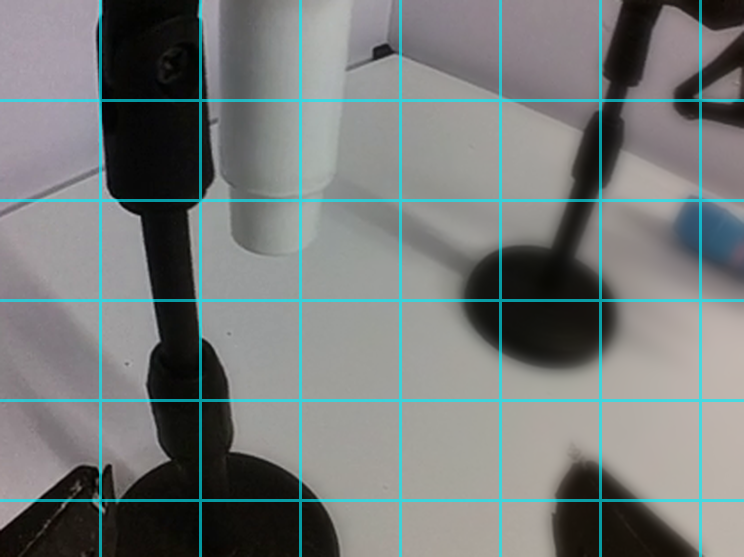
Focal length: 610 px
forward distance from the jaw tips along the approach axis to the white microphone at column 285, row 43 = 7.3 centimetres
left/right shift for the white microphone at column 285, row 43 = 1.2 centimetres to the left
